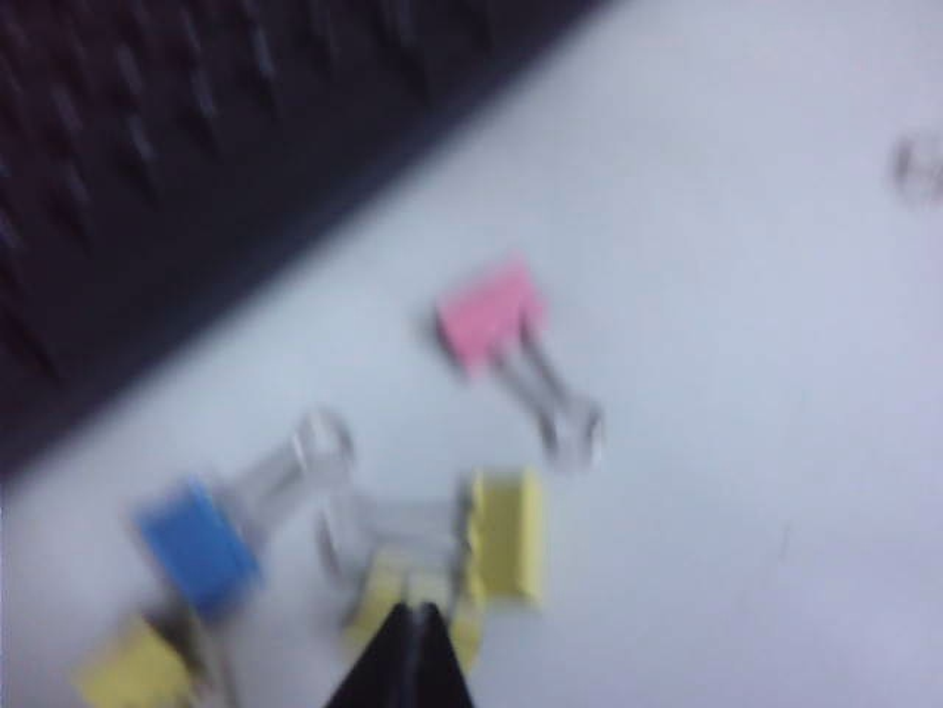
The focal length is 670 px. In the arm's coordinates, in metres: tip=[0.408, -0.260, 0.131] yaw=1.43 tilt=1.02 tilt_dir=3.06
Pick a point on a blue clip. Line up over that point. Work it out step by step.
Blue clip: pixel (196, 542)
Where the gripper would land: (462, 661)
Error right in the image ≈ -0.058 m
Error up in the image ≈ 0.022 m
Image right, in the arm's axes = (cos(yaw), sin(yaw)) = (cos(1.43), sin(1.43)) = (0.140, 0.990)
Image up, in the arm's axes = (-sin(yaw), cos(yaw)) = (-0.990, 0.140)
Move = error right * image right + error up * image up = -0.058 * (0.140, 0.990) + 0.022 * (-0.990, 0.140) = (-0.030, -0.054) m
New position = tip + move = (0.408, -0.260) + (-0.030, -0.054) = (0.378, -0.314) m
Length of the move = sqrt((-0.030)^2 + (-0.054)^2) = 0.062 m
Already lined up (within 0.02 m)? 0.062 >= 0.02, so no
